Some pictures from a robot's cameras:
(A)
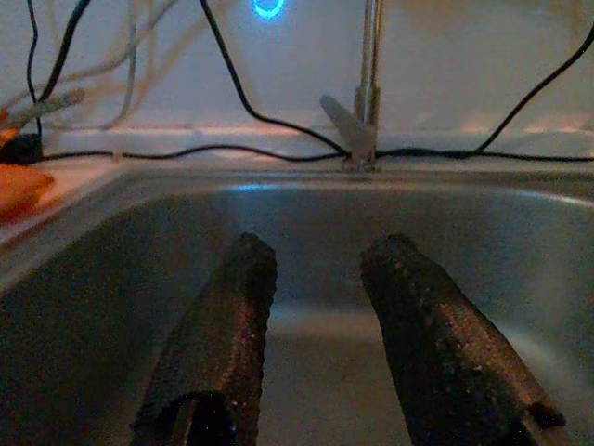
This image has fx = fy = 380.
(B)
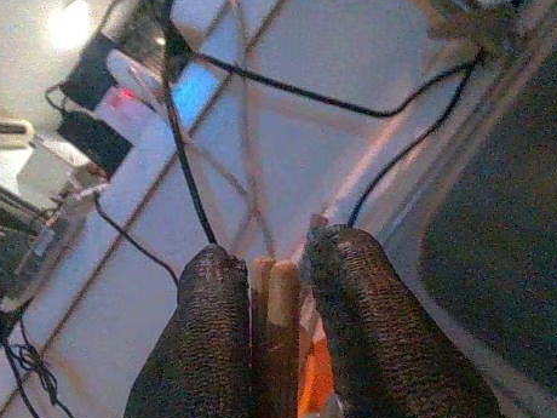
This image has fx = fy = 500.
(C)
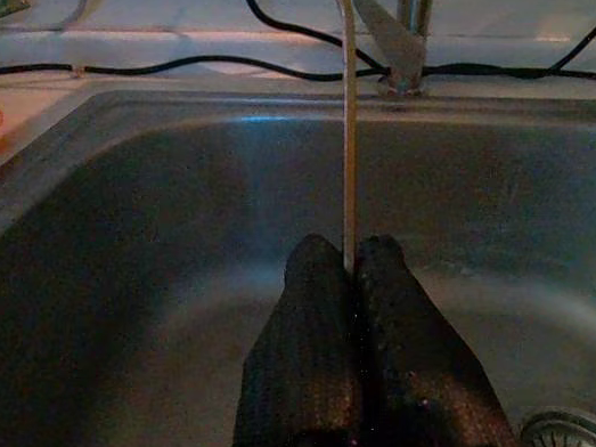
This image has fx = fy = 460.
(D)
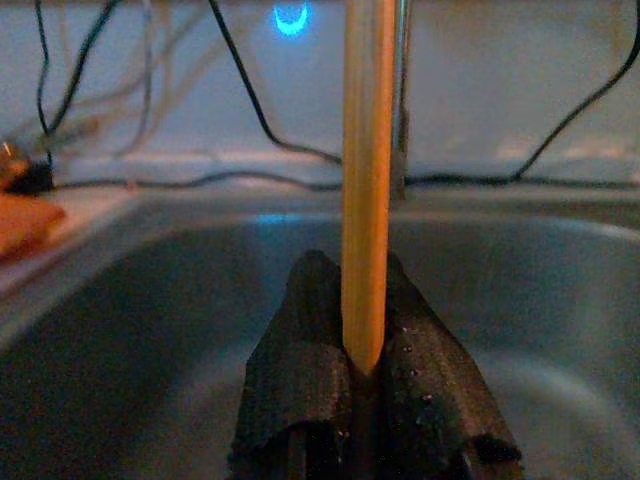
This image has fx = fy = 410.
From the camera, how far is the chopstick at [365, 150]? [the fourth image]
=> 65 millimetres
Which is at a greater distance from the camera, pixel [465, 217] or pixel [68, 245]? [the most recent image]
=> pixel [465, 217]
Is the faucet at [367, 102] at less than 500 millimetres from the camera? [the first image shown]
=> yes
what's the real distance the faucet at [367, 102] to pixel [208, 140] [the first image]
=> 192 millimetres
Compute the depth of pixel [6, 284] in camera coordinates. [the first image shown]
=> 210 millimetres
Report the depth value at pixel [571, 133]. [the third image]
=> 348 millimetres
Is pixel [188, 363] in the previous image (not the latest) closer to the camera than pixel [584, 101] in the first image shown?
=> yes
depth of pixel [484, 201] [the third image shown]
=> 384 millimetres
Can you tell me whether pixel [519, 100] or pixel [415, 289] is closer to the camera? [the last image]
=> pixel [415, 289]
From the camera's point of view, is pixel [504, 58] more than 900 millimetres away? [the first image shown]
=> no
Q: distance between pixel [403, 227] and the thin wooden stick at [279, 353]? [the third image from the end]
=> 365 millimetres
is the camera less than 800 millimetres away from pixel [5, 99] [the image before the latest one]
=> yes
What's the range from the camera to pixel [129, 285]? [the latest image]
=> 312 millimetres
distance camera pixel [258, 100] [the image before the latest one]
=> 372 millimetres
